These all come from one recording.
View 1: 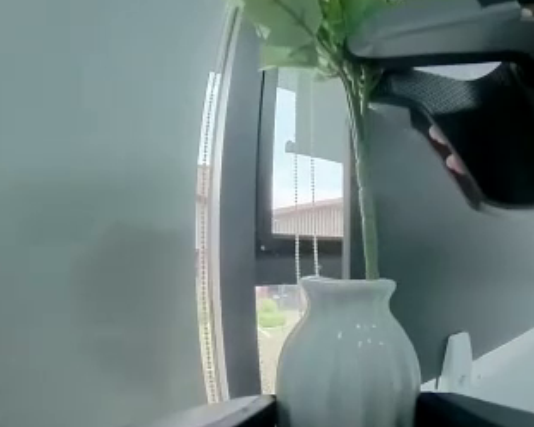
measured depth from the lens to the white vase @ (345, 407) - 0.07 m
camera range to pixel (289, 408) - 0.09 m
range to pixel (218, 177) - 0.45 m
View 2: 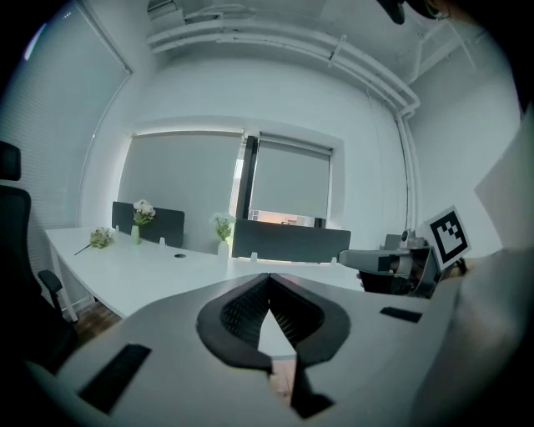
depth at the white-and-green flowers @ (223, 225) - 0.66 m
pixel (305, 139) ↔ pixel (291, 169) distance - 0.31 m
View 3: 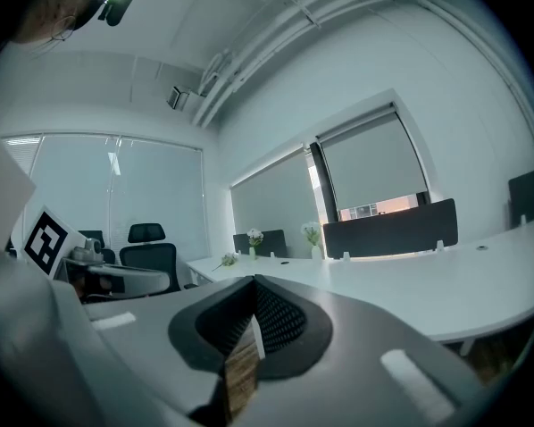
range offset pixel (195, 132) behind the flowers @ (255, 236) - 0.53 m
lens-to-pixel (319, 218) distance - 1.09 m
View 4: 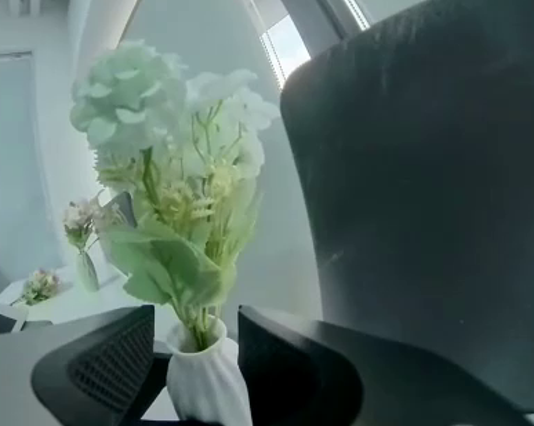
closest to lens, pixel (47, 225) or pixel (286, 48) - pixel (286, 48)
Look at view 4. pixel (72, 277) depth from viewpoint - 0.53 m
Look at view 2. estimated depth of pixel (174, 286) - 0.34 m
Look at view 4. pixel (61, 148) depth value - 0.82 m
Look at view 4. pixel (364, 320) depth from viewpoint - 0.11 m
